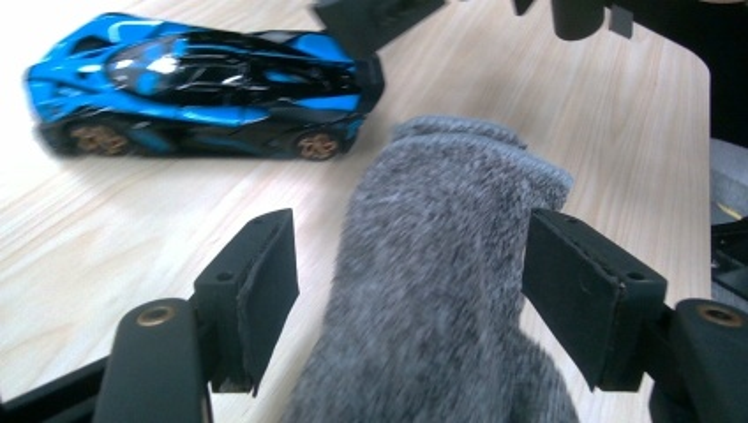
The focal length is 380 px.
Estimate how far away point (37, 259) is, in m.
0.139
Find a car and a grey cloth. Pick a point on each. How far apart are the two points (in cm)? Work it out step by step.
Car: pixel (149, 87), depth ≈ 15.9 cm
Grey cloth: pixel (424, 356), depth ≈ 13.0 cm
Gap in the image plane ≈ 15.1 cm
Depth gap = 15.9 - 13.0 = 2.9 cm
Distance = √(gap in the image plane² + depth gap²) = √(15.1² + 2.9²) = 15.4 cm
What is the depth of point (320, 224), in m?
0.173
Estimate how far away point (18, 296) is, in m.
0.132
